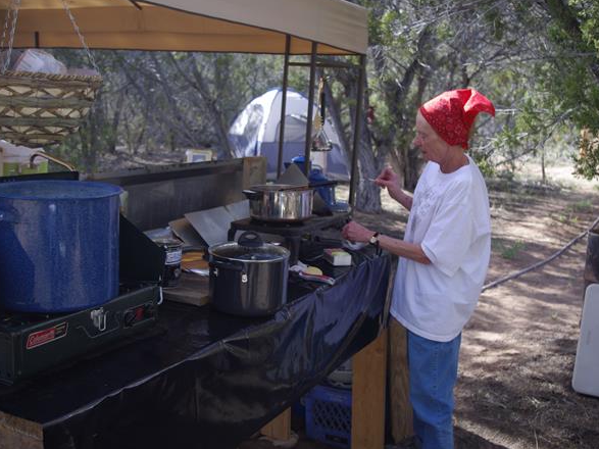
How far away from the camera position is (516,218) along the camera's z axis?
12.0 m

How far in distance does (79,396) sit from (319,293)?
1202 mm

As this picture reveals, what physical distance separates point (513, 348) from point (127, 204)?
346cm

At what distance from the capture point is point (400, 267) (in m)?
3.05

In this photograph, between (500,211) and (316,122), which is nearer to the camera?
(316,122)

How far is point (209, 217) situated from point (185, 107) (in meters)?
14.0

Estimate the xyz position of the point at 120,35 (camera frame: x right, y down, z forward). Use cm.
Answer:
(-135, -143, 507)

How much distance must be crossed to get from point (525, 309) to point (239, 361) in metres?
5.00

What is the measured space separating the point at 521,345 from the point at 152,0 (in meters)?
4.25

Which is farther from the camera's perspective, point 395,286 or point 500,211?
point 500,211

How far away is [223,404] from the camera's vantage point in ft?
6.67

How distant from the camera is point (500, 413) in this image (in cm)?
415

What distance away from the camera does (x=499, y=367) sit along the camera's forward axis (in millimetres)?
4887

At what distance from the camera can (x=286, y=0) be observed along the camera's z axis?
3.10 m

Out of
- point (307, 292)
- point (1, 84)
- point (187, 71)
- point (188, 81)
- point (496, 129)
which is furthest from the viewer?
point (496, 129)

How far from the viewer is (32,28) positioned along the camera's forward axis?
513 cm

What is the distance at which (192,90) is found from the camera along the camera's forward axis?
15117mm

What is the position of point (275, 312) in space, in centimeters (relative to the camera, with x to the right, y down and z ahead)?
(-8, 30, 229)

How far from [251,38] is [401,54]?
596cm

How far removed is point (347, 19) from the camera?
158 inches

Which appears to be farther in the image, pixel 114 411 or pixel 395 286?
pixel 395 286

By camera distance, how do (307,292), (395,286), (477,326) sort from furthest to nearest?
(477,326) → (395,286) → (307,292)

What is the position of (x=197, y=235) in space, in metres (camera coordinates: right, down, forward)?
(-0.49, 0.05, 3.21)
